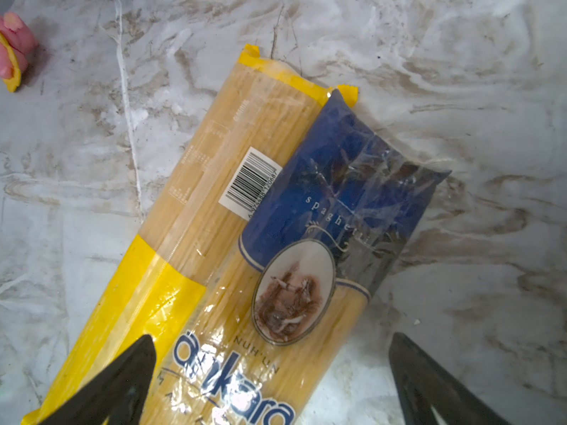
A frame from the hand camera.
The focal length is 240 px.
Q1. Say how far the yellow-ended bag at pixel column 195, row 206 is from the spot at pixel column 59, row 174. Report lengths in mm.
A1. 169

Q2. What's the depth to the spot at pixel column 229, row 69 in mm?
A2. 195

Q3. What depth does the camera see the yellow-ended bag at pixel column 195, row 206 at in mm?
A3. 147

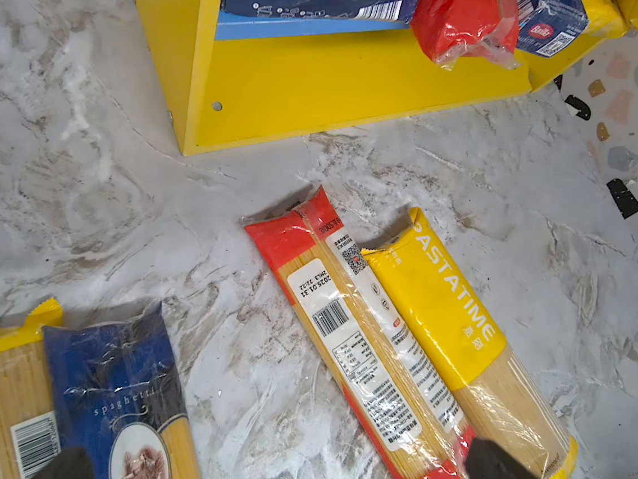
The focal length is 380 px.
Q4. Say how far the shelved red-orange pack at pixel column 464, row 17 is from the spot at pixel column 606, row 148. Report lengths in mm.
A4. 505

Q5. What's the depth to the spot at pixel column 599, row 257 in mm?
A5. 527

Q6. What depth does the camera see the ankara bag at pixel column 130, row 424 at in mm?
A6. 240

